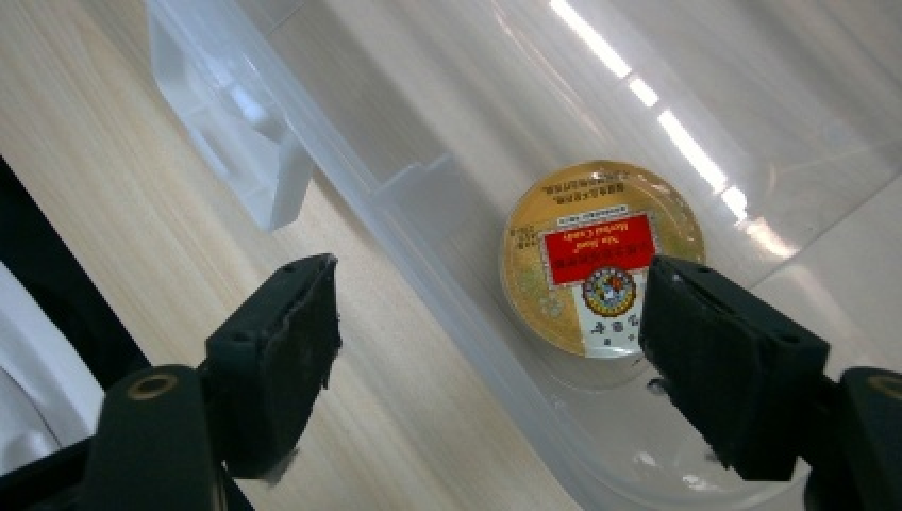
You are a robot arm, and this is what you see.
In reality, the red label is 15 millimeters wide.
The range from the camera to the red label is 159 millimeters.
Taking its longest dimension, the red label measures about 36 millimeters.
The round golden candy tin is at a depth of 160 millimeters.
